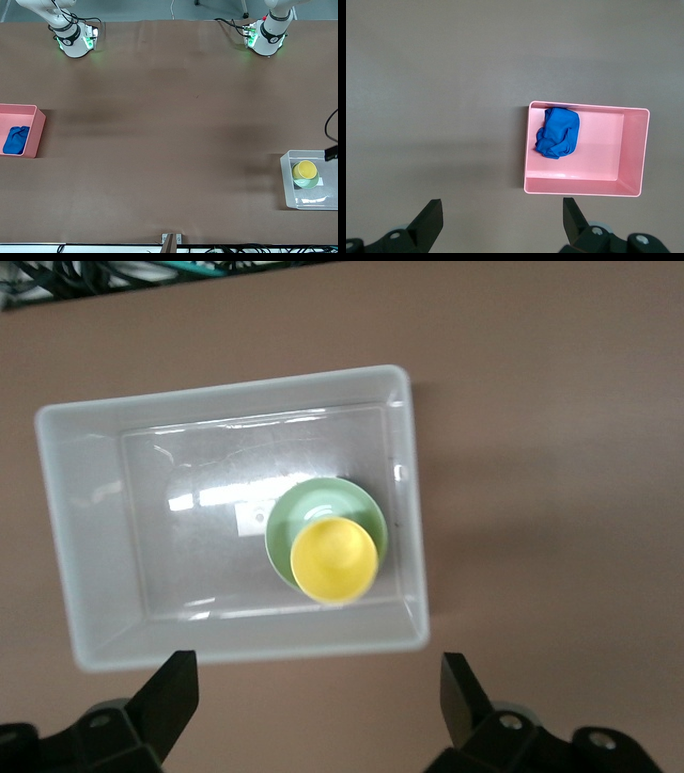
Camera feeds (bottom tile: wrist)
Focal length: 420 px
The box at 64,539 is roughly 0.32 meters across.
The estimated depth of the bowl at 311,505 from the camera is 0.45 meters.
